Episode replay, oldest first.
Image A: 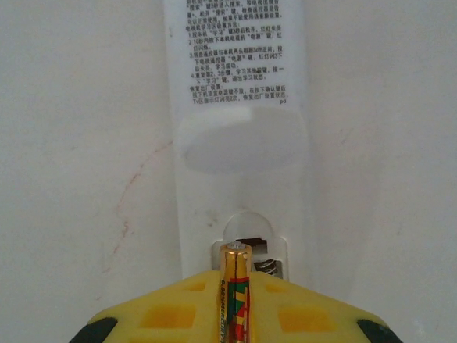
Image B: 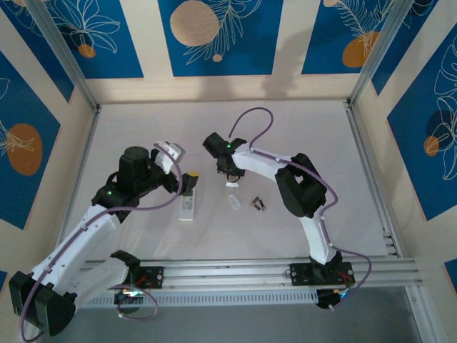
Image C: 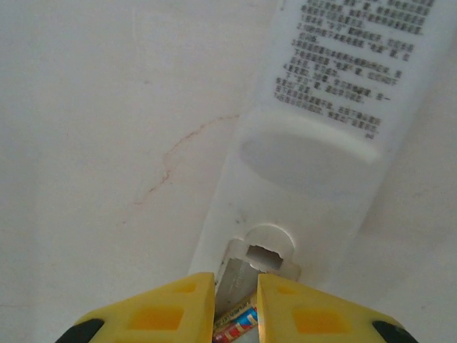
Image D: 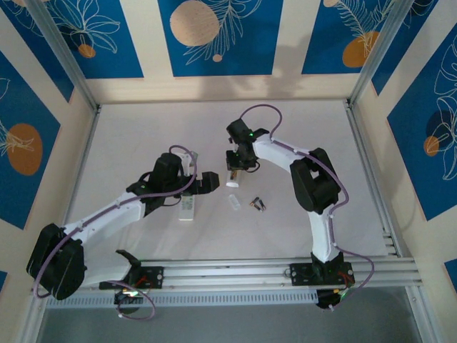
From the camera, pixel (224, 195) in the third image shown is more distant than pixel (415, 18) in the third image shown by 1in.
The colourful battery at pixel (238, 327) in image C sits 4in from the camera.
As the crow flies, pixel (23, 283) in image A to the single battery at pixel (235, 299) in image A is 4in.
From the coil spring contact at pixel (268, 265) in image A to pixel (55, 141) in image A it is 4in.
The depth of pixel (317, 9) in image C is 3in.
